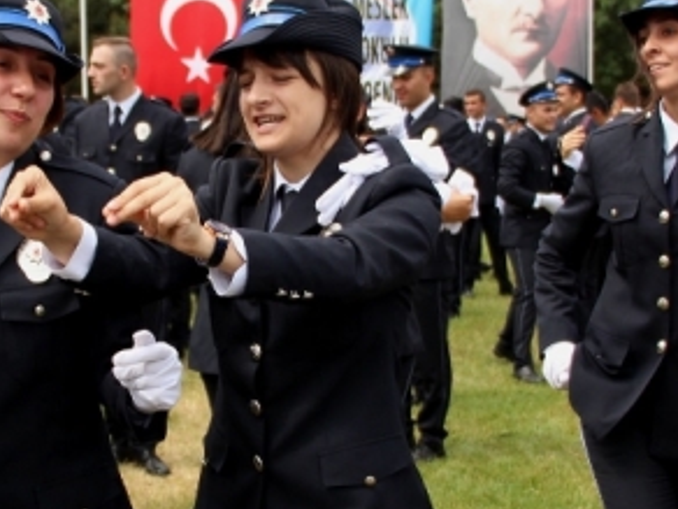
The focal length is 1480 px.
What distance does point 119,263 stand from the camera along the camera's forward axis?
3154 mm

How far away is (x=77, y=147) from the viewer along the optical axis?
11014 millimetres

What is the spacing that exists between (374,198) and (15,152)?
0.81 m

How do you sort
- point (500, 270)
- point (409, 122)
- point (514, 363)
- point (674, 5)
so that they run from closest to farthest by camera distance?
point (674, 5) < point (409, 122) < point (514, 363) < point (500, 270)

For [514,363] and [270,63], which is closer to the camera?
[270,63]

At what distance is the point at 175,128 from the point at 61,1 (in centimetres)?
4019

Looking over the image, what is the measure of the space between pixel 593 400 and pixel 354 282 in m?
1.65

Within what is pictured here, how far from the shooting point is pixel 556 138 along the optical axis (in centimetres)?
1305

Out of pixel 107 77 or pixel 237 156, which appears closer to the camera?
pixel 237 156

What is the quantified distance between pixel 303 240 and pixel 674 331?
6.04ft

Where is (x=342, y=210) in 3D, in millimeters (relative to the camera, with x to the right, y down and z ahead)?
(9, -98, 3339)

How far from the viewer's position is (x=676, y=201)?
4.53 m

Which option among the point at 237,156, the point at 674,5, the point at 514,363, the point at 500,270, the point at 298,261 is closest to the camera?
the point at 298,261

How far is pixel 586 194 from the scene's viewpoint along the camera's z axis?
475cm

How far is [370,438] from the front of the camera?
330 cm

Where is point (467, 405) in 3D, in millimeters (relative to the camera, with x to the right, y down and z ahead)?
(951, 1114, 10854)

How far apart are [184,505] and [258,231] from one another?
16.5ft

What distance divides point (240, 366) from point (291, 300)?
39 cm

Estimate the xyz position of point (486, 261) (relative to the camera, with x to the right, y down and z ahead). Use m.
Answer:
(2.29, 0.11, 22.91)

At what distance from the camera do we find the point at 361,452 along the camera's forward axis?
3.28 meters

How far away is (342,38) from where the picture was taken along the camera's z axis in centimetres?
337

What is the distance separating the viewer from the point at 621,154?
4661mm

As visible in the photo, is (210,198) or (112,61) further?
(112,61)
